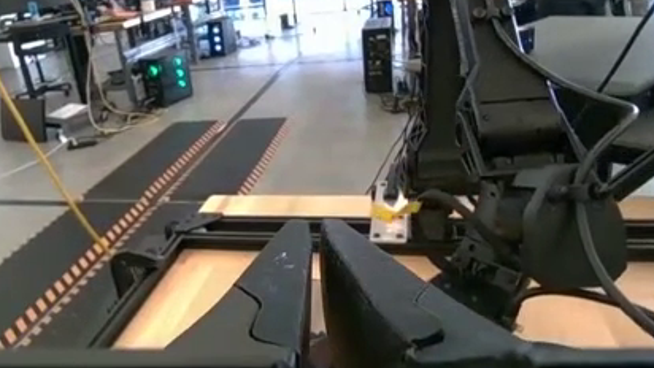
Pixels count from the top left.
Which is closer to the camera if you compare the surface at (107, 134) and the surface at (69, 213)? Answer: The surface at (69, 213)
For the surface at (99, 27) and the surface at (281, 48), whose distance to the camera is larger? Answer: The surface at (281, 48)
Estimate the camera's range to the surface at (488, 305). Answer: Approx. 0.39 metres
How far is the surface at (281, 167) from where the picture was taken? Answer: Approx. 3.28 metres
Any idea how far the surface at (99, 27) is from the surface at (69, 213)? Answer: Approx. 2.21 metres
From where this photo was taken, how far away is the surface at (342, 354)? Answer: Approx. 0.09 metres
